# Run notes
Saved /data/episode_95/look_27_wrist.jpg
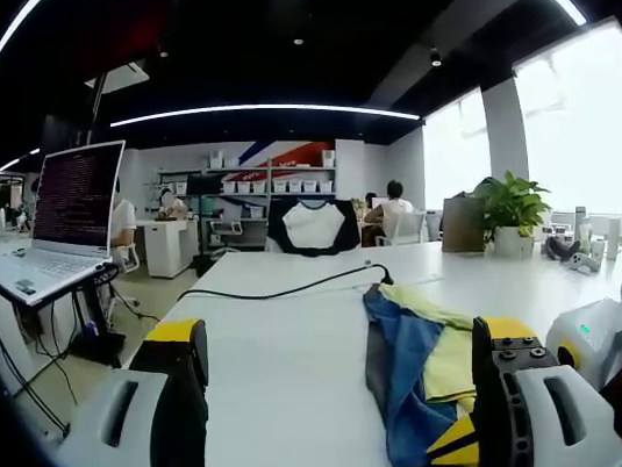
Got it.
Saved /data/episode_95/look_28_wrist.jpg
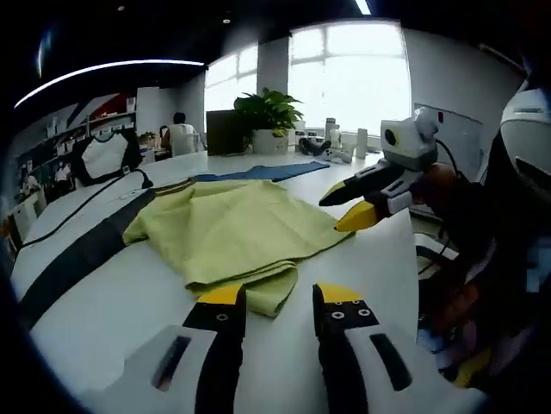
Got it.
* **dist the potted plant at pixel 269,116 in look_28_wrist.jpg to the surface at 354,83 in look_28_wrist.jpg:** 183.0 cm.
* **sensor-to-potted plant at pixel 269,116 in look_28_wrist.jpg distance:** 83.0 cm.
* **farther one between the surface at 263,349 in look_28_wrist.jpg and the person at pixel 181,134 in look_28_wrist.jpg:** The person at pixel 181,134 in look_28_wrist.jpg.
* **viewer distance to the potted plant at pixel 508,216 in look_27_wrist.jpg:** 75.7 cm.
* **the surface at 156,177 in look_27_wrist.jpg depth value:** 500.8 cm.
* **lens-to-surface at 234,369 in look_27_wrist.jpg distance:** 28.8 cm.
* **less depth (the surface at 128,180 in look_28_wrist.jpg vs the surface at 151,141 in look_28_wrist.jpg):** The surface at 128,180 in look_28_wrist.jpg.
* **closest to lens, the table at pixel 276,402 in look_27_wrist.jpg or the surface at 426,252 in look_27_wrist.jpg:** The table at pixel 276,402 in look_27_wrist.jpg.
